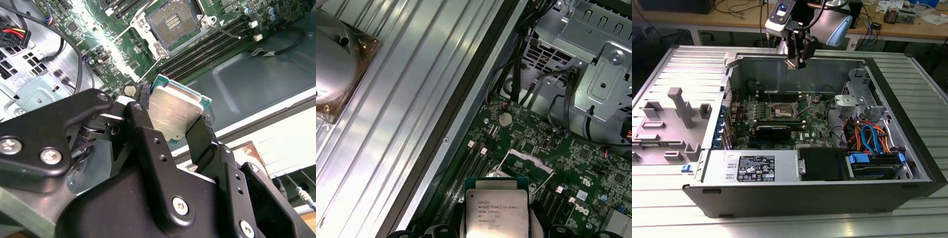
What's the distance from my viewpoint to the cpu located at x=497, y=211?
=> 15.1cm
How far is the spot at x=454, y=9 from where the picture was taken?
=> 37.6cm
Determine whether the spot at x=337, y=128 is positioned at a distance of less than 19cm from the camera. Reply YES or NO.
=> NO
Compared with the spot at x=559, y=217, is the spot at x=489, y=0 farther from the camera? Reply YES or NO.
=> YES
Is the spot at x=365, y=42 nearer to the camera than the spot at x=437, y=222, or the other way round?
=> the spot at x=437, y=222
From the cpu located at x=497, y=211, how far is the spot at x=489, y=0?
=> 34.6cm
